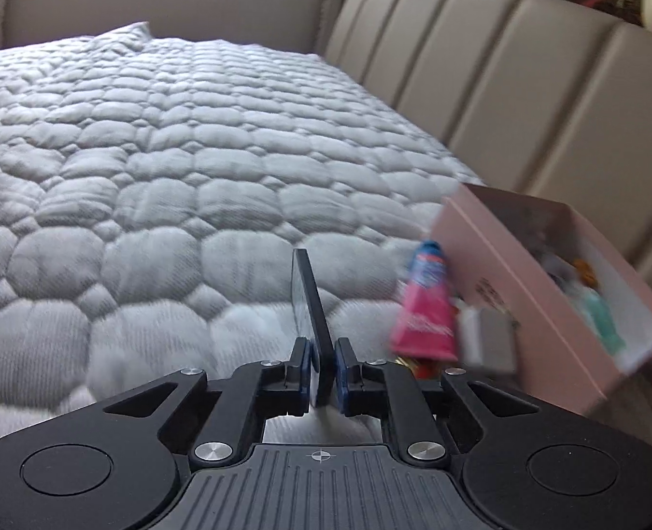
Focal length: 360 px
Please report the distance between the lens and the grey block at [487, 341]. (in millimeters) 211 mm
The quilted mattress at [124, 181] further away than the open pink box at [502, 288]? yes
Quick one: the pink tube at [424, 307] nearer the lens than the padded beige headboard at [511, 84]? yes
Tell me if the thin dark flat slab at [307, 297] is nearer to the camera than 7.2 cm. no
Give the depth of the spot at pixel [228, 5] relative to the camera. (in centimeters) 149.5 cm
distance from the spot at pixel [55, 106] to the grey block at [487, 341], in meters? 0.564 m
